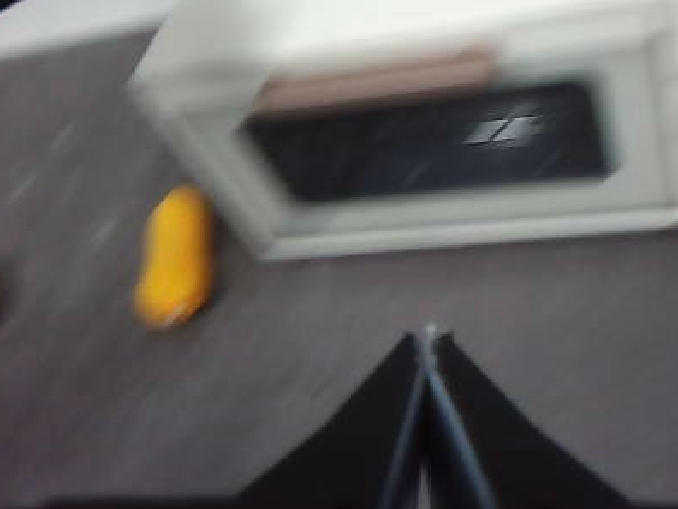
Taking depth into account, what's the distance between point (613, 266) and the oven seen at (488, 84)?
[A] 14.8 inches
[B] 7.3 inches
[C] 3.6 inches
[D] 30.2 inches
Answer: B
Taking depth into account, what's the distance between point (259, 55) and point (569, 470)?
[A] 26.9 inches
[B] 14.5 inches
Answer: B
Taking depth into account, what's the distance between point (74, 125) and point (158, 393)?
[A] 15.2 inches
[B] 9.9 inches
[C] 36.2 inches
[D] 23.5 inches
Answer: A
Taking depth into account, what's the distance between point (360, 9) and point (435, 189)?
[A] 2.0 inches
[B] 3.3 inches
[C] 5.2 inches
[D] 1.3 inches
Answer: C
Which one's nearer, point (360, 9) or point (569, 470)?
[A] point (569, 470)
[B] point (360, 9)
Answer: A
